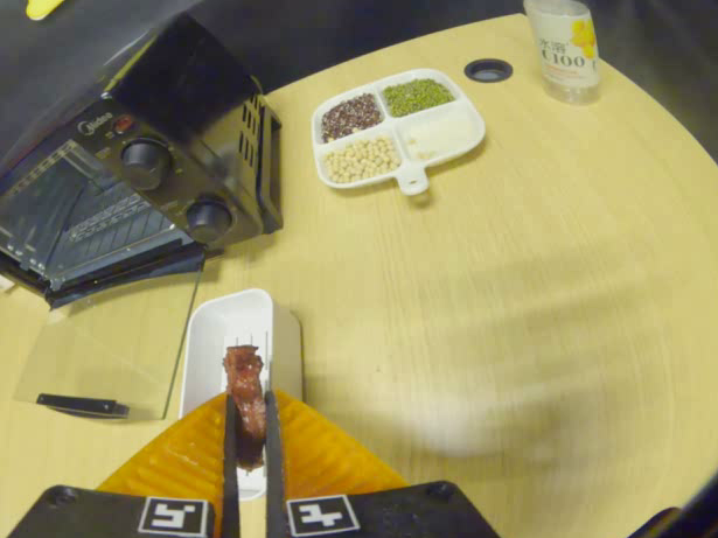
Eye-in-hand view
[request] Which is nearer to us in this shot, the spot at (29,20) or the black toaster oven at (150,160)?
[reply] The black toaster oven at (150,160).
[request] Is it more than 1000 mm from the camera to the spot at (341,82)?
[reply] No.
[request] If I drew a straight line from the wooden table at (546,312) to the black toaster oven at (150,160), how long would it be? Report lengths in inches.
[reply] Roughly 11.2 in.
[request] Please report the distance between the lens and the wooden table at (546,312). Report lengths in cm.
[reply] Roughly 22.7 cm.
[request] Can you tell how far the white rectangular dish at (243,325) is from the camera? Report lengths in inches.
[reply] Roughly 10.4 in.
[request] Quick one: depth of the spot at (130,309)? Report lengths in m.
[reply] Roughly 0.345 m.
